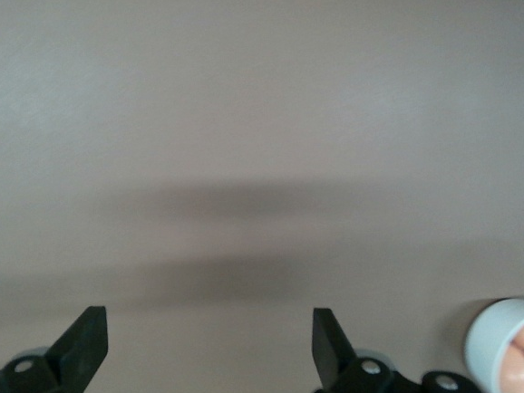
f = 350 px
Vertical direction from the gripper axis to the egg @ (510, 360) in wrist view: down
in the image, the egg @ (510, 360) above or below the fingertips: below
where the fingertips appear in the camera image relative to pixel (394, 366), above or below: above
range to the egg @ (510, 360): 12.8 inches
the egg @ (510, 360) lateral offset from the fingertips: right: 10.6 inches
